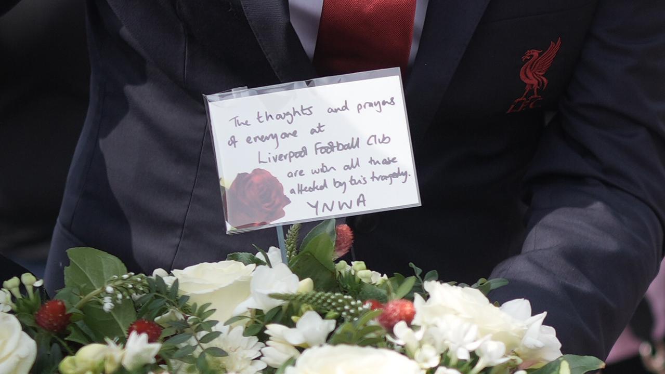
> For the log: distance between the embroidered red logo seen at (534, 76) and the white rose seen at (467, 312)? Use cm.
Straight line: 39 cm.
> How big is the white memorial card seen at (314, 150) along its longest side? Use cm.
It measures roughly 12 cm.
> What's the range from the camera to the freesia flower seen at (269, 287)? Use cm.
That's 57 cm.
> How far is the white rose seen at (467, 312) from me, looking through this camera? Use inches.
It's 22 in away.
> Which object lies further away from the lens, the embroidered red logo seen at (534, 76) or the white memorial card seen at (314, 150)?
I'd go with the embroidered red logo.
